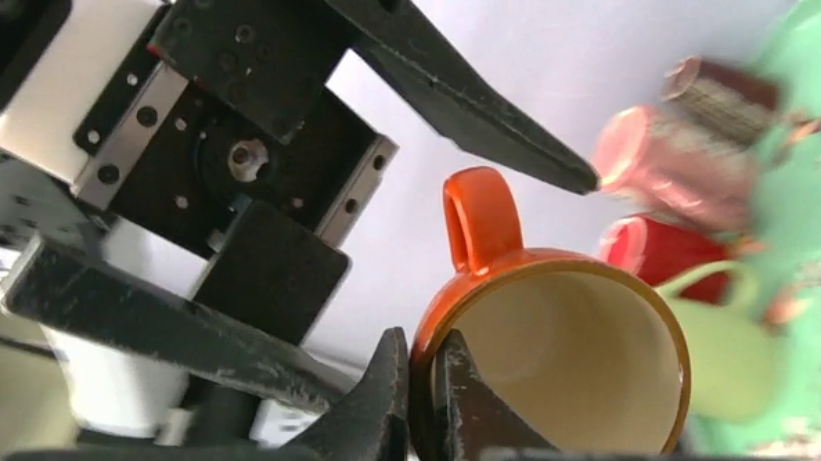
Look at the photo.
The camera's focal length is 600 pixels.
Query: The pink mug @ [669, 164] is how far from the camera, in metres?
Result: The pink mug @ [669, 164] has a depth from the camera of 0.506 metres.
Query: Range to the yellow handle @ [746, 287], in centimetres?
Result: Along the camera's viewing axis, the yellow handle @ [746, 287] is 45.2 centimetres out.
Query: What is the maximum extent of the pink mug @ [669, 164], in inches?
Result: Lengthwise, the pink mug @ [669, 164] comes in at around 5.6 inches.
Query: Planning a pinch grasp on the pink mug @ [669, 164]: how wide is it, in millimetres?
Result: The breadth of the pink mug @ [669, 164] is about 77 millimetres.
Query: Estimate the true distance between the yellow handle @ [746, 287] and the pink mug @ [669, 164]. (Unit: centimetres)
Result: The distance from the yellow handle @ [746, 287] to the pink mug @ [669, 164] is 12.2 centimetres.
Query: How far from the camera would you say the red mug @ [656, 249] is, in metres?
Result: The distance between the lens and the red mug @ [656, 249] is 0.501 metres.
